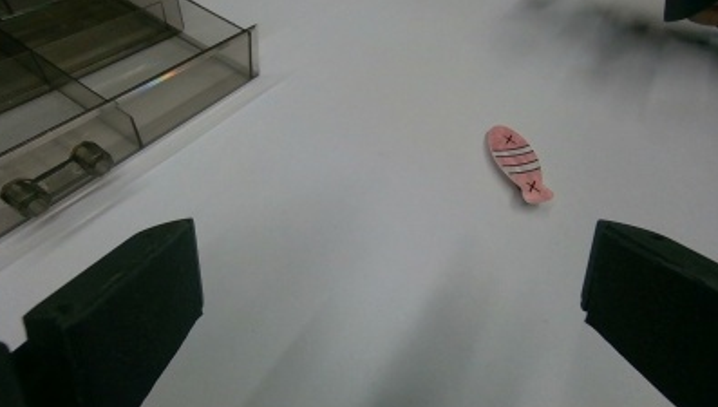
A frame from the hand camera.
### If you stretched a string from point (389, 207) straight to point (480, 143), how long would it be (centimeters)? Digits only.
7.2

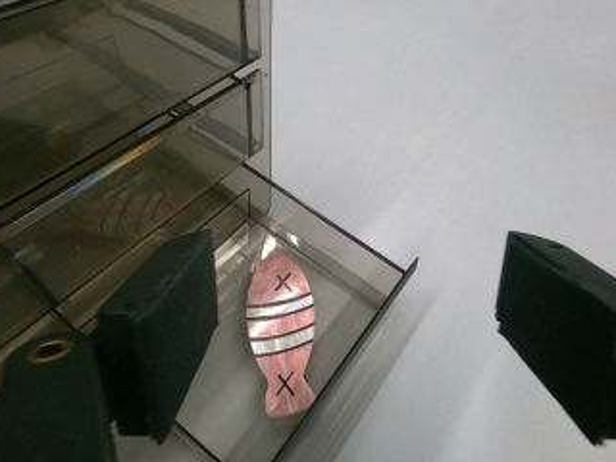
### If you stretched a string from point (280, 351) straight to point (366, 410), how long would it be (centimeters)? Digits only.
3.4

